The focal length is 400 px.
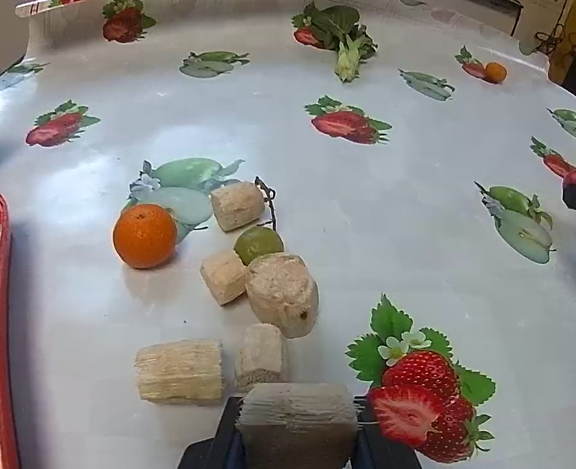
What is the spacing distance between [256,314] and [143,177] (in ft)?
0.480

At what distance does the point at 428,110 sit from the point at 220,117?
0.226 m

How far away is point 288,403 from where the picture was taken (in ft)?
0.334

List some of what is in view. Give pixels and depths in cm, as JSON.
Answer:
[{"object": "red-rimmed tray", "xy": [3, 296], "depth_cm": 17.0}, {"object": "green fruit", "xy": [257, 245], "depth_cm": 20.9}]

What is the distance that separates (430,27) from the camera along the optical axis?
55.9 centimetres

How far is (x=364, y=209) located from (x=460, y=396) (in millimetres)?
140

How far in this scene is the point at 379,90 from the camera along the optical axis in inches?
17.01

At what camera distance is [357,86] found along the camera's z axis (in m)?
0.431

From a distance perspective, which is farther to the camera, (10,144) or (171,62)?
(171,62)

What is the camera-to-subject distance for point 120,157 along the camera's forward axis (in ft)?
0.966

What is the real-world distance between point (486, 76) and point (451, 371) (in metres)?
0.553

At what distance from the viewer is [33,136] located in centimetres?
31.9

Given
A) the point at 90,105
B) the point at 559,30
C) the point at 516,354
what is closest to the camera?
the point at 516,354

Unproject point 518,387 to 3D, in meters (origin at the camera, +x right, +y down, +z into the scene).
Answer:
(0.128, 0.079, 0.184)

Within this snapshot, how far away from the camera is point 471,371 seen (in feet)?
0.622

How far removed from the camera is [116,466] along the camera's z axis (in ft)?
0.456

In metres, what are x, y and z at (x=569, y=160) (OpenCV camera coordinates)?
(0.348, -0.110, 0.411)

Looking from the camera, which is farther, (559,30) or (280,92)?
(559,30)
